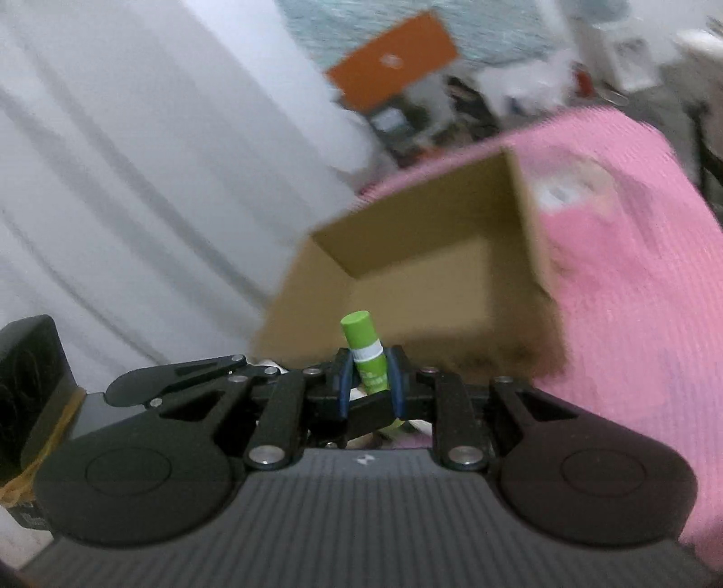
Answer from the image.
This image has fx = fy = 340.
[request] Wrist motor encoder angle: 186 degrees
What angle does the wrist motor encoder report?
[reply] 186 degrees
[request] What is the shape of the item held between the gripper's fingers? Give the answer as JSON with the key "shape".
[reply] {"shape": "cylinder"}
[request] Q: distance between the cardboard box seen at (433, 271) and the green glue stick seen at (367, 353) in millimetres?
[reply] 336 mm.
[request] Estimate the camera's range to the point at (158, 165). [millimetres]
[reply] 1102 mm.
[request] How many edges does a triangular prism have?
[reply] A triangular prism has nine edges.
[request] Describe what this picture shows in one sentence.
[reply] A black gripper holds a small green and white tube in front of an open cardboard box on a pink-covered surface, with a pale curtain to the left.
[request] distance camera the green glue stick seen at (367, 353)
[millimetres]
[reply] 132 mm.
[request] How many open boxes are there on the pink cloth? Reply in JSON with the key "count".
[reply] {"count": 1}
